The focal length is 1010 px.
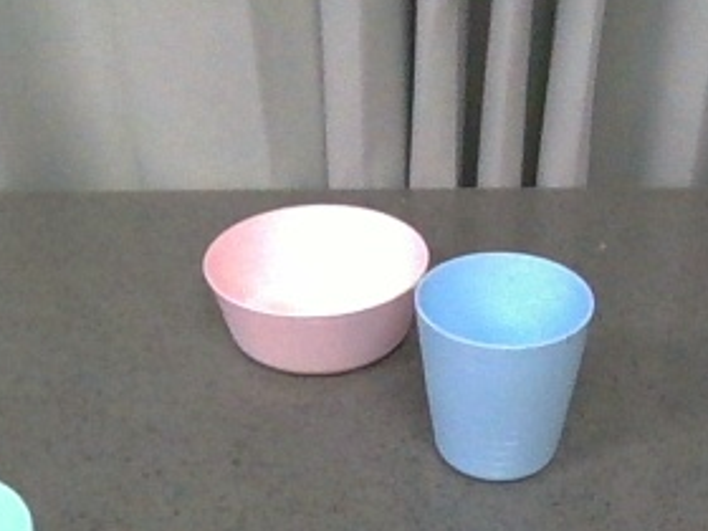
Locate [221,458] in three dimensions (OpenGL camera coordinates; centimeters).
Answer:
(-6.2, -9.2, -47.5)

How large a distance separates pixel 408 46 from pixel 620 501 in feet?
1.221

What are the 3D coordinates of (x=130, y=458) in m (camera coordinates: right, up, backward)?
(-0.106, -0.092, -0.477)

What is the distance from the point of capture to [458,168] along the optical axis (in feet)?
2.433

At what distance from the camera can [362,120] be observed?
2.326ft

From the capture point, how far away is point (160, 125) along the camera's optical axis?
0.732 meters

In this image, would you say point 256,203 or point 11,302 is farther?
point 256,203

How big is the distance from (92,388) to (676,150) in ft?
1.452

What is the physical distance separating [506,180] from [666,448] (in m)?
0.305

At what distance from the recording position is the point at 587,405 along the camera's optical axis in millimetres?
501

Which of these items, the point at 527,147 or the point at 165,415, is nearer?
the point at 165,415

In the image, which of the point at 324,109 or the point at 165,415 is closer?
the point at 165,415

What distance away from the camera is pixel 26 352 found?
563 mm

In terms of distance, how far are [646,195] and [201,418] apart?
0.383 m

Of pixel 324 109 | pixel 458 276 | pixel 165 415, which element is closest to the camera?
pixel 458 276

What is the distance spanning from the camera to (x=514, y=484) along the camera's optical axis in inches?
17.70

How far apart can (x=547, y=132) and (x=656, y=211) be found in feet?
0.309

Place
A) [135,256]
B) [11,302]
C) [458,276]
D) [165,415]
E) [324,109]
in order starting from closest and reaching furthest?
[458,276], [165,415], [11,302], [135,256], [324,109]

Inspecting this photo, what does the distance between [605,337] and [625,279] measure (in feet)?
0.233

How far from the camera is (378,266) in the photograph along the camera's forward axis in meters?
0.592

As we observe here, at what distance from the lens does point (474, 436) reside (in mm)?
438

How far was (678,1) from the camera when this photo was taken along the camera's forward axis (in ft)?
2.209

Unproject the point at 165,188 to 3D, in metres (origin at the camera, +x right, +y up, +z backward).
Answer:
(-0.138, 0.056, -0.757)
